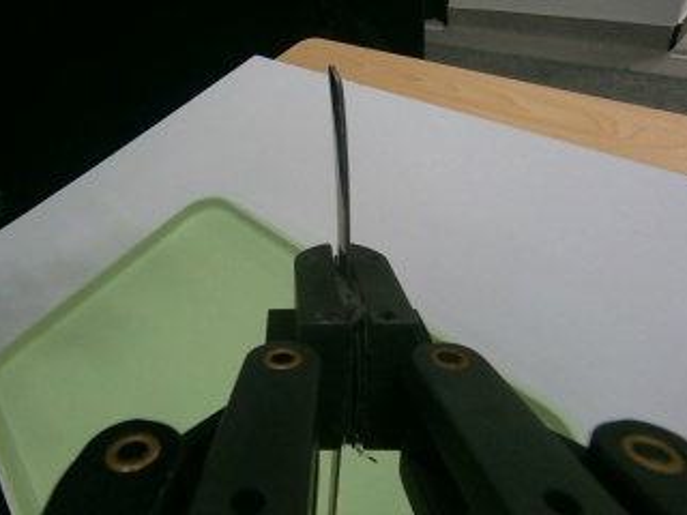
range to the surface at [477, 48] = 175.1 cm.
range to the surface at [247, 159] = 49.5 cm.
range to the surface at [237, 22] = 107.1 cm.
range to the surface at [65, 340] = 37.7 cm.
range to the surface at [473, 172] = 41.8 cm.
